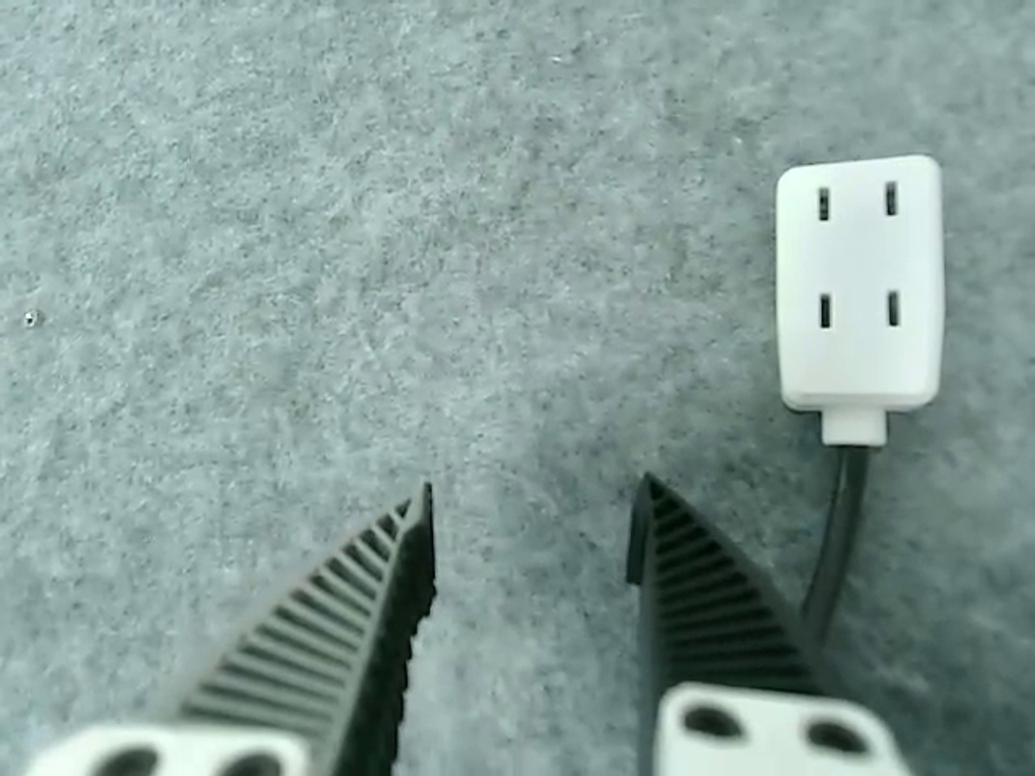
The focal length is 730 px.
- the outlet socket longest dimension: 5.5 cm
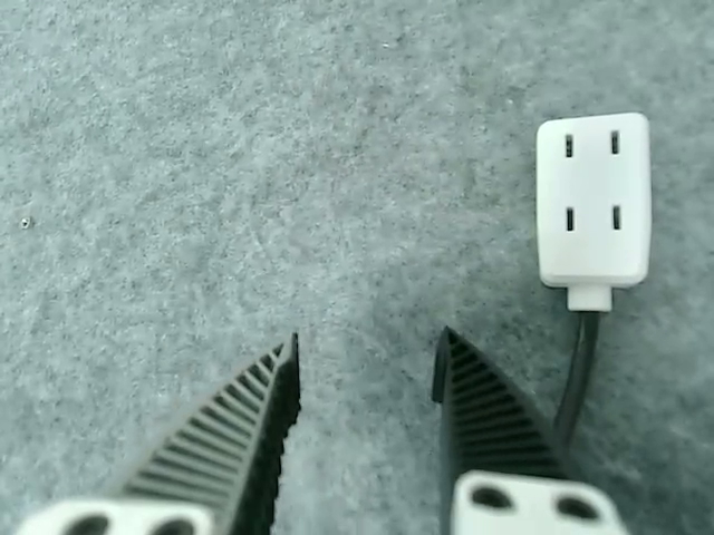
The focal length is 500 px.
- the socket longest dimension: 5.6 cm
